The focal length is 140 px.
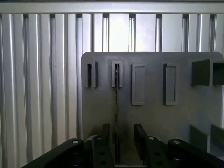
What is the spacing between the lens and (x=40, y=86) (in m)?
0.21

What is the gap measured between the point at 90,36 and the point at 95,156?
0.17 m

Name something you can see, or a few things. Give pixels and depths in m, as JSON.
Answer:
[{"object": "ram", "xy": [116, 94], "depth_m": 0.200}]

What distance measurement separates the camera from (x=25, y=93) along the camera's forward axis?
0.21 m

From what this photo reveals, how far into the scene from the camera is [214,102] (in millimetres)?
203

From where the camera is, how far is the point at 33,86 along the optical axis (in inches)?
8.28

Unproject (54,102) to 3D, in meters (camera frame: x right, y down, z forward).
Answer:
(-0.089, 0.026, 0.214)

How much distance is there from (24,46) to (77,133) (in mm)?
156

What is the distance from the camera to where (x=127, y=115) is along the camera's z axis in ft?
0.67

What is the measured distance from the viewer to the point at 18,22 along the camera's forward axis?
206 millimetres

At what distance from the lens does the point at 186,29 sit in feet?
0.68

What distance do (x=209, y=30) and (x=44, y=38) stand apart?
0.25m

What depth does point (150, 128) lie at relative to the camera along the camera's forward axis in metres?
0.20

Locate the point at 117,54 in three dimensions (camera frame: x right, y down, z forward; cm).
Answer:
(0.8, -4.5, 20.0)

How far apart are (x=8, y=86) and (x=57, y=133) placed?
4.12 inches
